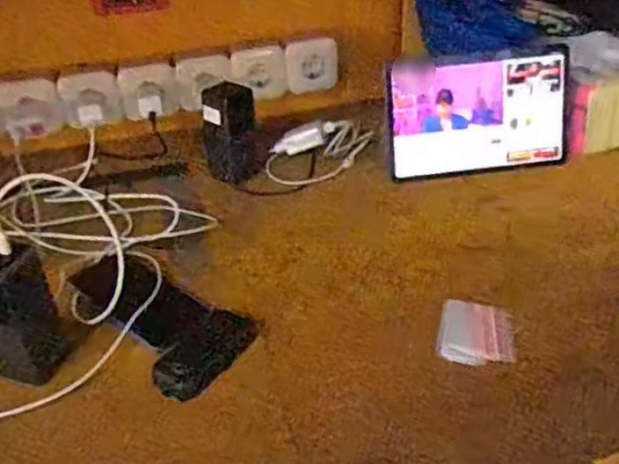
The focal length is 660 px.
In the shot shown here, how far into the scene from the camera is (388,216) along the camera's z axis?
0.82m

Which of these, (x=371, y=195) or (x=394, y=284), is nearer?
(x=394, y=284)

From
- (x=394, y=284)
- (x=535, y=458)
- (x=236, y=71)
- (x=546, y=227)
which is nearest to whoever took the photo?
(x=535, y=458)

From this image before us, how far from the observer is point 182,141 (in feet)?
3.15

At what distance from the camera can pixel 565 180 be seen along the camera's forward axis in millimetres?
883

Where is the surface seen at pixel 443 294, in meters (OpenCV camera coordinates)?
(0.142, 0.066, 0.696)

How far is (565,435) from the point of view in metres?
0.55

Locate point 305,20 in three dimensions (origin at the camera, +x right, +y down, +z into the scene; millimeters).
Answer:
(-6, -332, 1034)

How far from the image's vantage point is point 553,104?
34.99 inches

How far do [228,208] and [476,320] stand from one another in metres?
0.35

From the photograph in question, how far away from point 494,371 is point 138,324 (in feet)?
1.12

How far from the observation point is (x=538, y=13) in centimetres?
92.5

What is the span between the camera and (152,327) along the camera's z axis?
645mm

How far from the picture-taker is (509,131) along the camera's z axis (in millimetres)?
892

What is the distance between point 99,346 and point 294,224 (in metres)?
0.29

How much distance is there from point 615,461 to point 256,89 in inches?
26.83

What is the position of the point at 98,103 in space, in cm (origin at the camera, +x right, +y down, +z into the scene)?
(-28.5, -17.5, 89.2)

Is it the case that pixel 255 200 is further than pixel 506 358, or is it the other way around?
pixel 255 200

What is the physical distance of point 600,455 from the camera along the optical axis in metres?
0.53

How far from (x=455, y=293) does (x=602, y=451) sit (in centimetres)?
21.5

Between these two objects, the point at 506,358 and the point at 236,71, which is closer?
the point at 506,358

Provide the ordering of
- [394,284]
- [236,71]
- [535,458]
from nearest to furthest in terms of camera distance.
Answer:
[535,458]
[394,284]
[236,71]

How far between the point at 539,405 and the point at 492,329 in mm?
93
